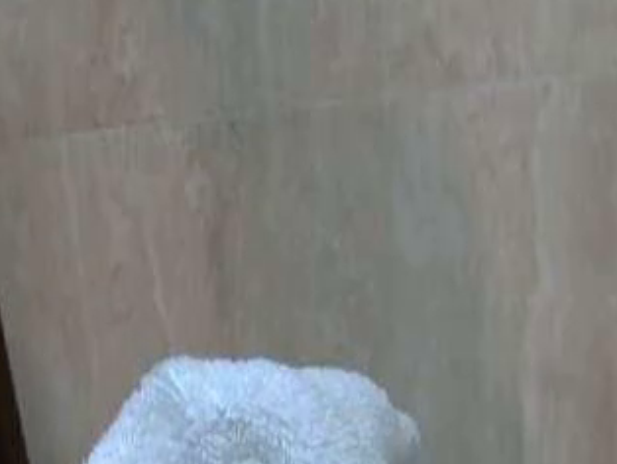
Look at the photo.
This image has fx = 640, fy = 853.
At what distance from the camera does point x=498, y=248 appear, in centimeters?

35.1 cm

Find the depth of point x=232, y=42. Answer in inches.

13.6 in

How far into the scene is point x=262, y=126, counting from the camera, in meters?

0.352 m

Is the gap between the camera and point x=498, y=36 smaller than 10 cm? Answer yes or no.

No

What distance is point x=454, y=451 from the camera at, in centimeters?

37.5 cm

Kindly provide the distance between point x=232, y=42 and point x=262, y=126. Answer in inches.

1.4 in

